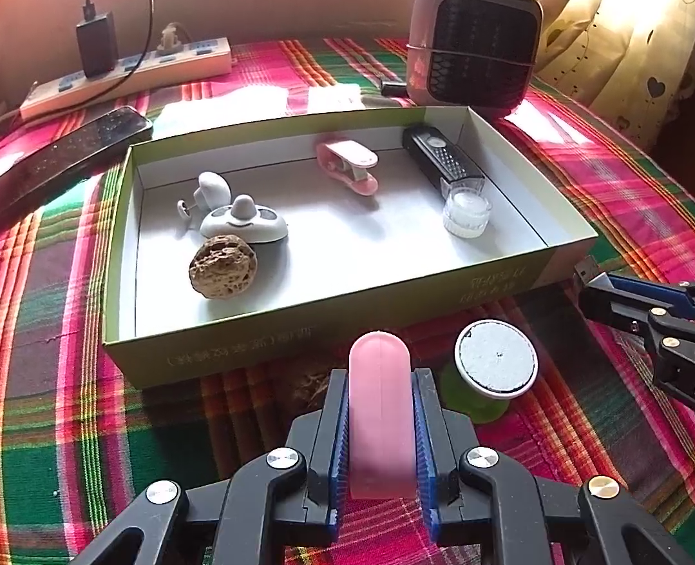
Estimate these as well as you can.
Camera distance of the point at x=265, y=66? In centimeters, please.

40cm

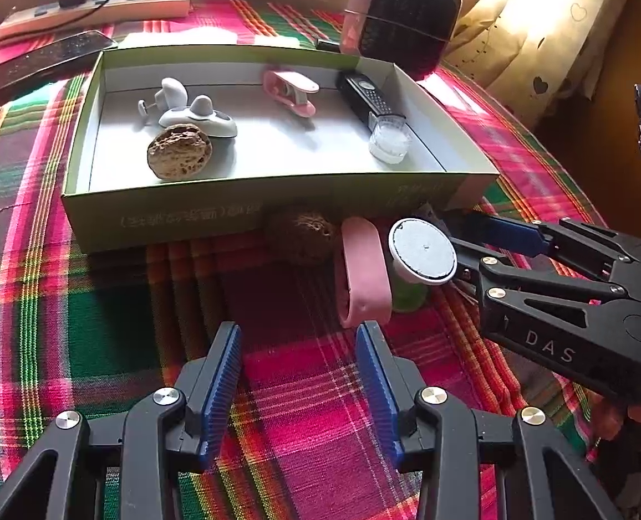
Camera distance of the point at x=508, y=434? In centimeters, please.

7cm

